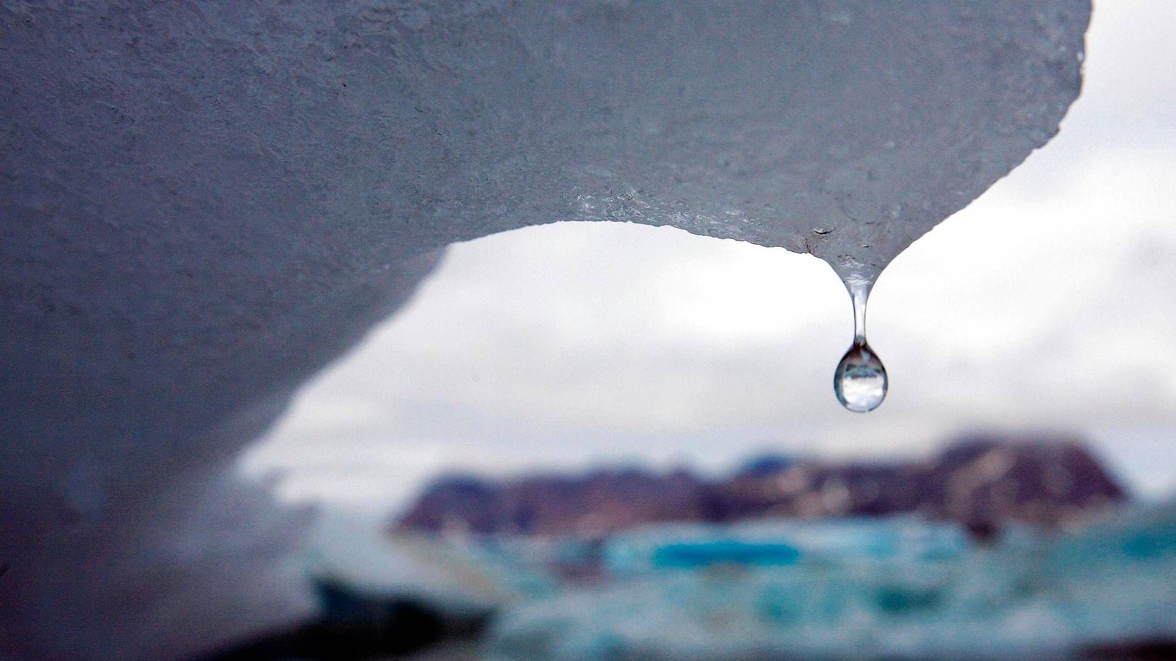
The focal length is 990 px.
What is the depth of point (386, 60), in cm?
9.6
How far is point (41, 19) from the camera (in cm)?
9.7
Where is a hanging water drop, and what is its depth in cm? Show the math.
Location: (860, 362)
Edge pixels: (859, 281), (860, 412)
Span in pixels = √((860 − 859)² + (412 − 281)²) = 131 px
Real span ≈ 1.3 cm
Distance = focal length × real span ÷ span in pixels = 990 × 1.3 ÷ 131 = 9.8 cm
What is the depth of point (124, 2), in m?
0.093
